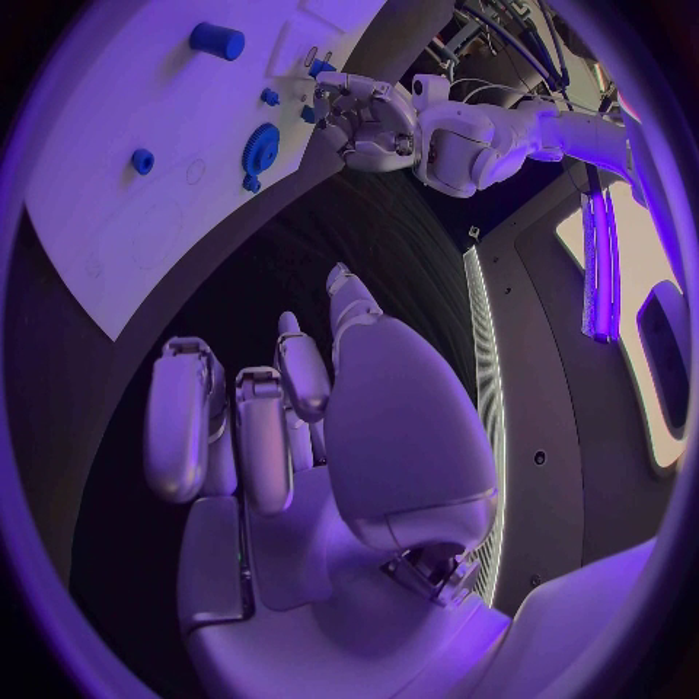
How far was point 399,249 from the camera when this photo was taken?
1.293 m

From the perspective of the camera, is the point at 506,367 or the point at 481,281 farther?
the point at 481,281

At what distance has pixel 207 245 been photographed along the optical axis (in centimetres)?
25.0

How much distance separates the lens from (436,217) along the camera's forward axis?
2.504m

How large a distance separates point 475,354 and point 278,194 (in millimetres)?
1920

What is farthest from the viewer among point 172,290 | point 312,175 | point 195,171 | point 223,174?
point 312,175

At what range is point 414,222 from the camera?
175.4cm

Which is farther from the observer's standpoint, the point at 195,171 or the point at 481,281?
the point at 481,281

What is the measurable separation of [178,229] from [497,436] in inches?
63.14

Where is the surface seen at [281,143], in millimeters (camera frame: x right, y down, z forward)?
(-95, -253, 230)

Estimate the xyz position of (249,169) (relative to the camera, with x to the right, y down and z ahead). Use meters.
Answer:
(-0.120, -0.183, 0.194)

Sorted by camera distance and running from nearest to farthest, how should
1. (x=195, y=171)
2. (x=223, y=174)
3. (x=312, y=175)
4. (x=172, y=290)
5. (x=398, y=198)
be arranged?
1. (x=195, y=171)
2. (x=223, y=174)
3. (x=172, y=290)
4. (x=312, y=175)
5. (x=398, y=198)

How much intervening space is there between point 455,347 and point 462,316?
1.701ft

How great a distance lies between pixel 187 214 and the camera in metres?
0.155

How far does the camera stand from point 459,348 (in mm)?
1427

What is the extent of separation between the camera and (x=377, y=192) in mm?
1453

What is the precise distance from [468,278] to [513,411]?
1800 mm

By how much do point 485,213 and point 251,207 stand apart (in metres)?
3.331

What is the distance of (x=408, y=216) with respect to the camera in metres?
1.702

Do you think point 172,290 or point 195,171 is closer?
point 195,171

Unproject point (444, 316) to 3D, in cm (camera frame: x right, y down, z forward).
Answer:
(79.7, -20.3, 142.3)

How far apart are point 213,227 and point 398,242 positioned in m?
1.327

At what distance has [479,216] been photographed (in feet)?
7.554
